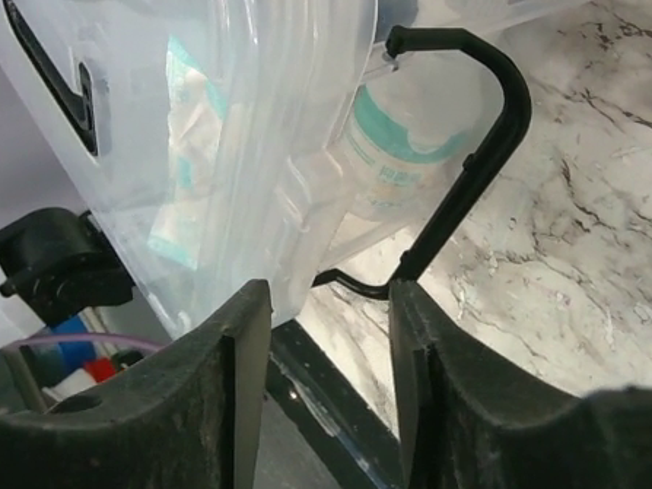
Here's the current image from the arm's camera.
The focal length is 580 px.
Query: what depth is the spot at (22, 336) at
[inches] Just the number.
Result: 18.3
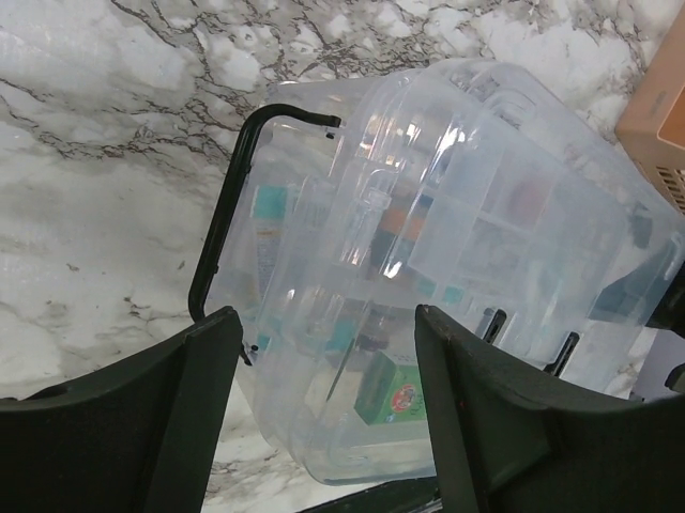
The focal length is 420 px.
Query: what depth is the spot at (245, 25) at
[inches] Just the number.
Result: 8.9
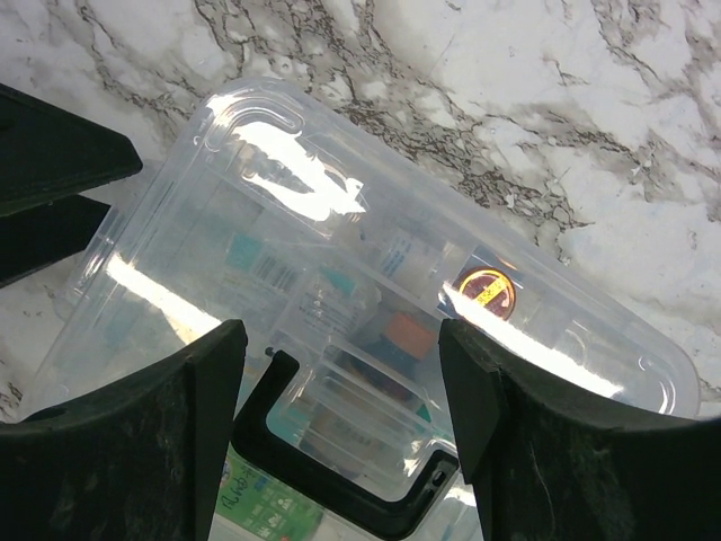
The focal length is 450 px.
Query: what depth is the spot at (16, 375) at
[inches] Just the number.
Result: 11.3
